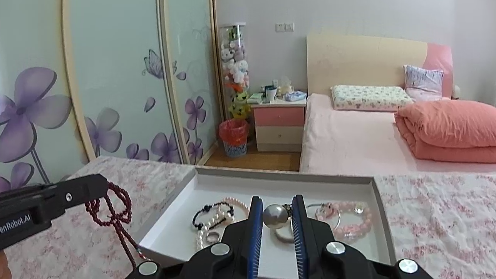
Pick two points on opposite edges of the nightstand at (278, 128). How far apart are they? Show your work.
Real size ≈ 46.2 cm
Edge pixels: (278, 100), (278, 151)
Size in pixels = 151 − 100 = 51 px
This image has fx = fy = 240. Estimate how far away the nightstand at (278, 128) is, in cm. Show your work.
Distance = focal length × real size / size in pixels = 240 × 46.2 / 51 = 217.4 cm
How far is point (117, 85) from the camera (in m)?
1.033
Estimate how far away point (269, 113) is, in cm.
201.2
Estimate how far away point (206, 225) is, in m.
0.320
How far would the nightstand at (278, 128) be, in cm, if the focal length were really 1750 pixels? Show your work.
Distance = focal length × real size / size in pixels = 1750 × 46.2 / 51 = 1585.3 cm
